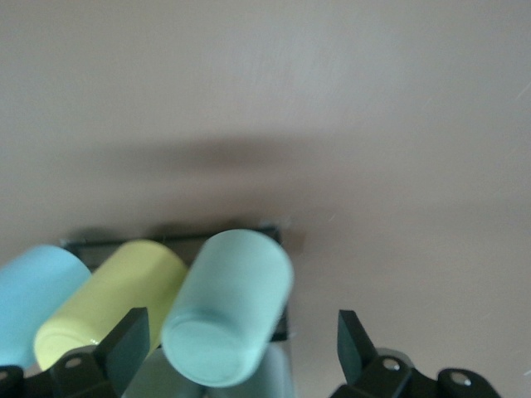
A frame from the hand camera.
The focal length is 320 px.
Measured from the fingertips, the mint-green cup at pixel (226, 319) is 1.4 centimeters away.
